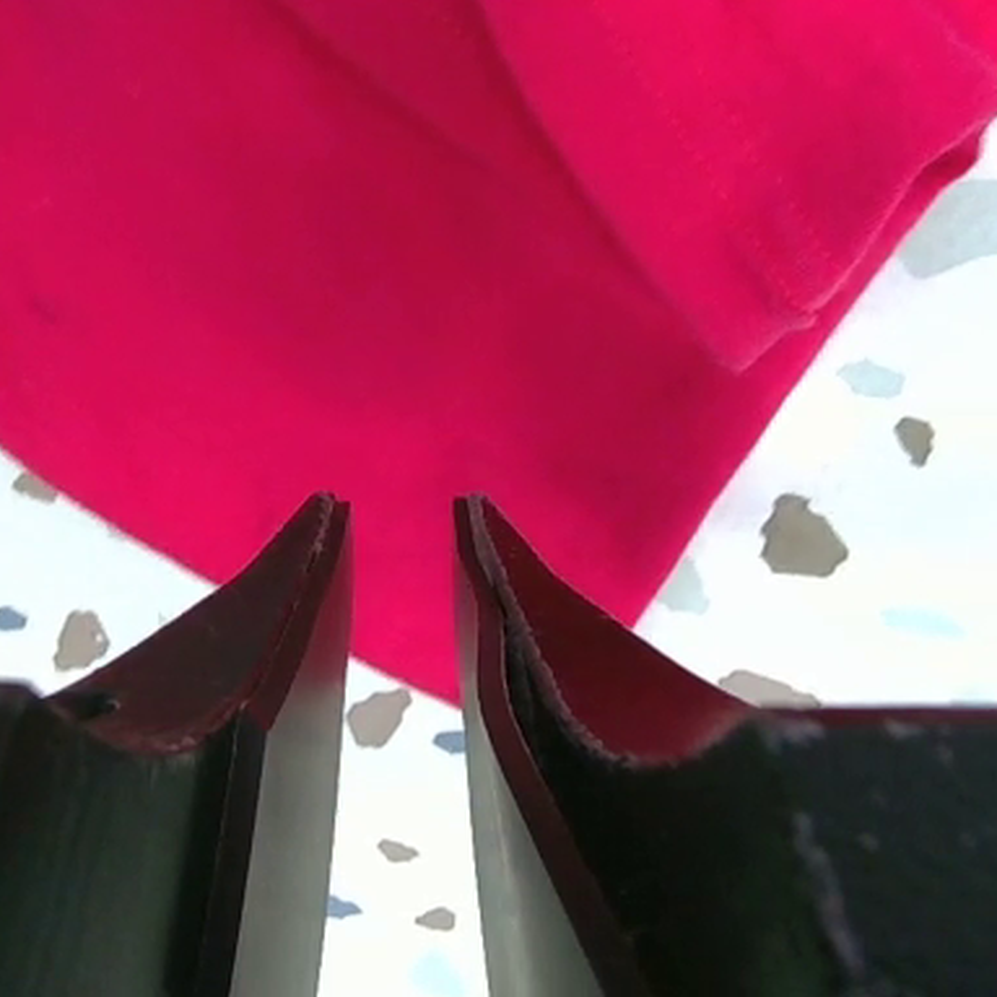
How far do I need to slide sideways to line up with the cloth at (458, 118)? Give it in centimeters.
Right 0.9 cm.
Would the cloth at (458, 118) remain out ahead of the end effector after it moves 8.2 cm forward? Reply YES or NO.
NO.
